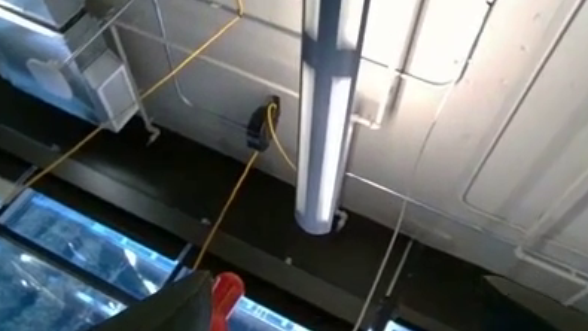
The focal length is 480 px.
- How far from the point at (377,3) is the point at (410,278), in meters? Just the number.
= 2.017
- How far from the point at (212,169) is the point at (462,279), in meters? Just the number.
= 2.105
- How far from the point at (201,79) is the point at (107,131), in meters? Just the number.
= 1.108
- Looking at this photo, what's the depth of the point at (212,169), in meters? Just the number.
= 3.881
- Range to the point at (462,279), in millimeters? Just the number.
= 3504
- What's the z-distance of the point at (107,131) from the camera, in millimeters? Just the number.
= 3977
